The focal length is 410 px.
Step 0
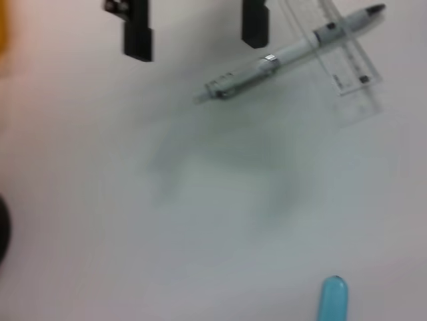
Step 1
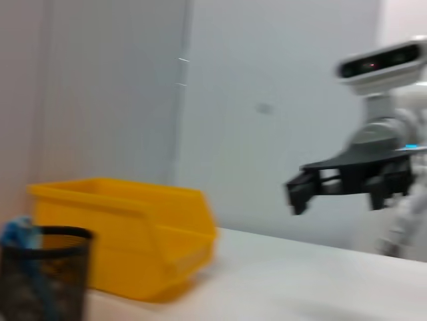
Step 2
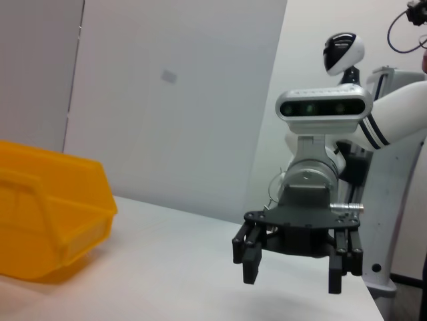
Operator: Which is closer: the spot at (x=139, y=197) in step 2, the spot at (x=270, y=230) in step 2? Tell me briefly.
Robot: Should be the spot at (x=270, y=230) in step 2.
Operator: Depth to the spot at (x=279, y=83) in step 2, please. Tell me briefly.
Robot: 239.2 cm or so.
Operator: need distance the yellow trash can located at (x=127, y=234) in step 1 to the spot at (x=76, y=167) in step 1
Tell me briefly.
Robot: Estimated: 21.2 cm.
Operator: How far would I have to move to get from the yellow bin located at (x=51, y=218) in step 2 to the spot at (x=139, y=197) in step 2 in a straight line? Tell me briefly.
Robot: Just about 45.3 cm.
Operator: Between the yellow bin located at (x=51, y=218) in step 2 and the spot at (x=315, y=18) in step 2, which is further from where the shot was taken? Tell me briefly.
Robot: My answer is the spot at (x=315, y=18) in step 2.
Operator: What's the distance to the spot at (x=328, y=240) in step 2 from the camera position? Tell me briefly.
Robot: The camera is 37.7 cm from the spot at (x=328, y=240) in step 2.
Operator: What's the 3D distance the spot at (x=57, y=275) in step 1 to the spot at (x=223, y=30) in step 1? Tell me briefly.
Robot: The distance is about 67.0 cm.
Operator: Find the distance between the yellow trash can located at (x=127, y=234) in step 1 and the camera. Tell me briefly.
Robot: I'd estimate 47.1 cm.
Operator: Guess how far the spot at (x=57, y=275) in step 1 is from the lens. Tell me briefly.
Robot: About 33.2 cm from the camera.
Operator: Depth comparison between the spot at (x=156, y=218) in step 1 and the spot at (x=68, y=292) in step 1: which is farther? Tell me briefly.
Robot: The spot at (x=156, y=218) in step 1 is the more distant one.
